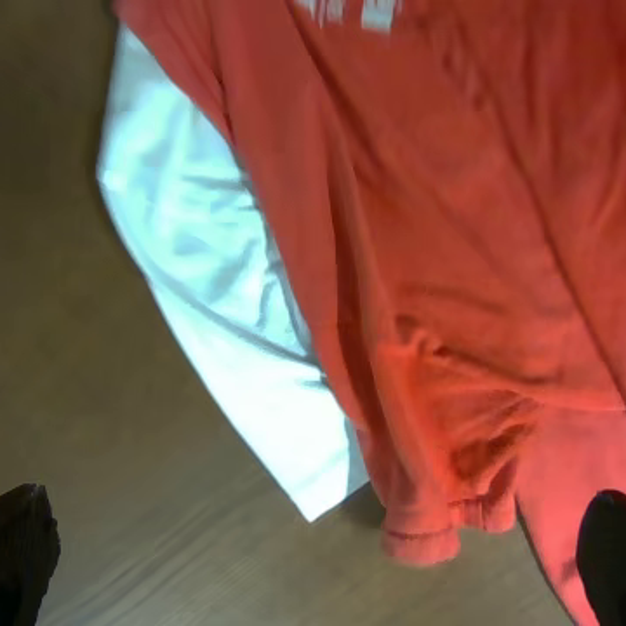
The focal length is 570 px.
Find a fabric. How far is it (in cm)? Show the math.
Position in the image: (188, 219)
Endpoints: (113, 79), (340, 500)
Size in the image = √((340 − 113)² + (500 − 79)²) = 478 px
Real size ≈ 25.3 cm
Distance from the camera = focal length × real size / size in the image = 570 × 25.3 / 478 = 30.2 cm
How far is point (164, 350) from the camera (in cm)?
30.9
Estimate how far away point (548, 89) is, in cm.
27.3
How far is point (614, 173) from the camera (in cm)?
27.6
